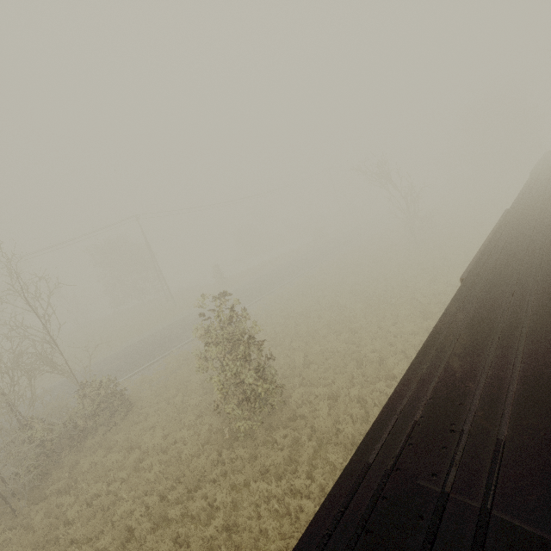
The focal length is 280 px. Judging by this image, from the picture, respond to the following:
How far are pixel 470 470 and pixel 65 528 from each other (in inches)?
532

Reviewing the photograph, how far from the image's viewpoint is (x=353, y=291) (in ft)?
70.7

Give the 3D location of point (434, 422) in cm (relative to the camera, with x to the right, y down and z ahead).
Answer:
(184, 170, 320)

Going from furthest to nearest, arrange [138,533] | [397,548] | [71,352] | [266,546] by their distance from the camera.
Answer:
1. [71,352]
2. [138,533]
3. [266,546]
4. [397,548]

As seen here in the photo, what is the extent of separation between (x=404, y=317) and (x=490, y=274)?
10457 mm

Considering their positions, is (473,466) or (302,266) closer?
(473,466)

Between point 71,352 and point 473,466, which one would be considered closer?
point 473,466

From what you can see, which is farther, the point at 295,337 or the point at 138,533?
the point at 295,337

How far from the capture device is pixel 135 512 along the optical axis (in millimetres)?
9016

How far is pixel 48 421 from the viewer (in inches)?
523

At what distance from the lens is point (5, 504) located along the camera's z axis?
11.4m

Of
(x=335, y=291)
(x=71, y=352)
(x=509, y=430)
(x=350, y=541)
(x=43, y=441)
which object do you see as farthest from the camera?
(x=71, y=352)

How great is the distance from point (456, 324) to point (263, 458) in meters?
8.33

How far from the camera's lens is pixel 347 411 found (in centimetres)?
1063

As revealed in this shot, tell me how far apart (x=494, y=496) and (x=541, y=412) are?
1126 millimetres

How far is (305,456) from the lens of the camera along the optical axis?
911 cm

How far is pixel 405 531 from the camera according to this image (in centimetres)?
231

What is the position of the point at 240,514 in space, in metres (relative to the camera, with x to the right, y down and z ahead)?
(-1.07, 7.31, 8.43)

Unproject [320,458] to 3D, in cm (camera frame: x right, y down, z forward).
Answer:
(155, 629, 947)
